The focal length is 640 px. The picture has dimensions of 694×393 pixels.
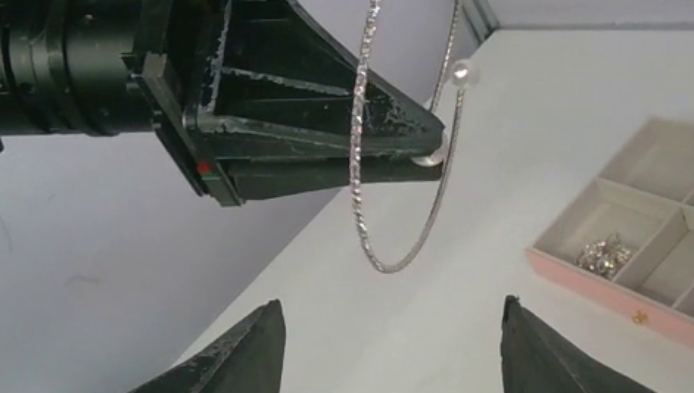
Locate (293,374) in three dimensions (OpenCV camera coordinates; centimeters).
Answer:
(-4.9, 16.8, 59.0)

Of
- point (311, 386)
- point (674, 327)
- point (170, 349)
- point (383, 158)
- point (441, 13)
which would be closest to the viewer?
point (383, 158)

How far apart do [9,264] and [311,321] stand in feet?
1.065

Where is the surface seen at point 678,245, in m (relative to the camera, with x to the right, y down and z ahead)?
(0.242, 0.035, 0.442)

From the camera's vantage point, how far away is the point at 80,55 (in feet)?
0.787

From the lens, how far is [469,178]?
2.154 feet

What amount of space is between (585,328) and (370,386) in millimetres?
185

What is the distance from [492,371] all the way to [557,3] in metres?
0.524

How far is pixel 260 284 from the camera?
73.6 centimetres

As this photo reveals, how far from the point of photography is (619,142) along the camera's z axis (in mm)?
567

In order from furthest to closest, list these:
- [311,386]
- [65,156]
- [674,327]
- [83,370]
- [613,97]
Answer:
[83,370], [65,156], [613,97], [311,386], [674,327]

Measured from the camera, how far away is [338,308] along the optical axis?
623 mm

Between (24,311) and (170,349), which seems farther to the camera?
(170,349)

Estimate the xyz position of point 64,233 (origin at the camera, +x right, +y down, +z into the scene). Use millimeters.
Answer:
(-302, 41, 706)

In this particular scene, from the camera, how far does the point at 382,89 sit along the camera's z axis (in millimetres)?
233

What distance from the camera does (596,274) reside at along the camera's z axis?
437 millimetres

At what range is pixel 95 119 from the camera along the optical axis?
0.825ft

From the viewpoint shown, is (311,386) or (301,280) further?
(301,280)

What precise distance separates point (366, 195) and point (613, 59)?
309 millimetres

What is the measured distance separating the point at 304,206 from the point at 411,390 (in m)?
0.397

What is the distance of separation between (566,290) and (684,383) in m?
0.121

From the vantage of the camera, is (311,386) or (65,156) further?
(65,156)

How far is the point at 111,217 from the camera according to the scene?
72.7cm
